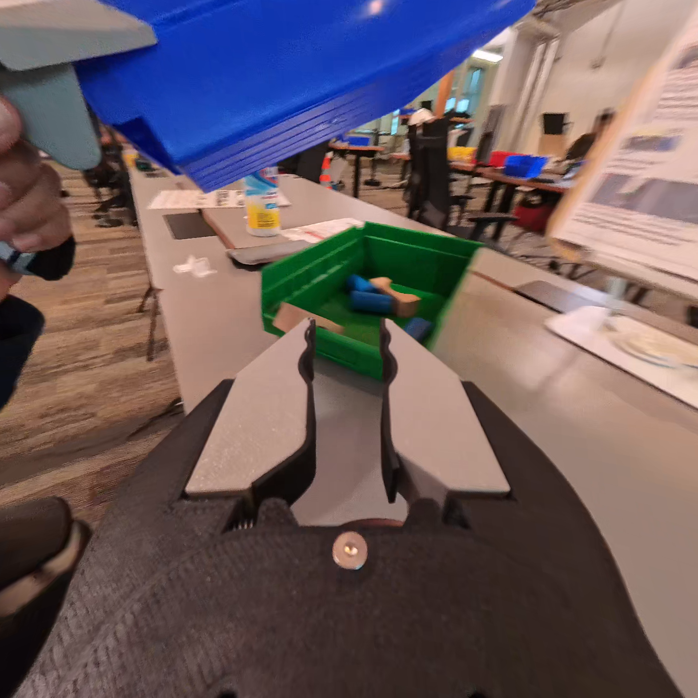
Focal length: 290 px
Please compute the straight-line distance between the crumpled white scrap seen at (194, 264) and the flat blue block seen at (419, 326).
About 45.9 centimetres.

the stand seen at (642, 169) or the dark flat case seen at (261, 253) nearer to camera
Pretty sure it's the stand.

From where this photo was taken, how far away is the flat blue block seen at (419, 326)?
Depth: 40.5 centimetres.

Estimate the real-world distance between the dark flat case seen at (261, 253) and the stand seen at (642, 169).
That's roughly 59.8 centimetres.

